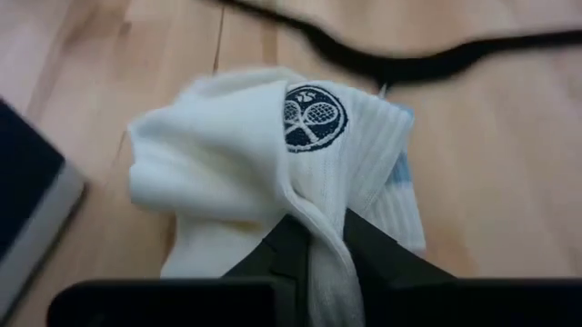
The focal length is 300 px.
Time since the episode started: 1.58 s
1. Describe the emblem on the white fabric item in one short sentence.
It is a dark round emblem with two crossed rackets in white.
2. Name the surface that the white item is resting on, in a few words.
A light wooden surface
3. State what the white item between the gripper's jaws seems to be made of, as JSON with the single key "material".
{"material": "fabric"}
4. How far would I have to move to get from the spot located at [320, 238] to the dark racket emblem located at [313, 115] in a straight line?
4.6 centimetres
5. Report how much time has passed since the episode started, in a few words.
1.58 seconds
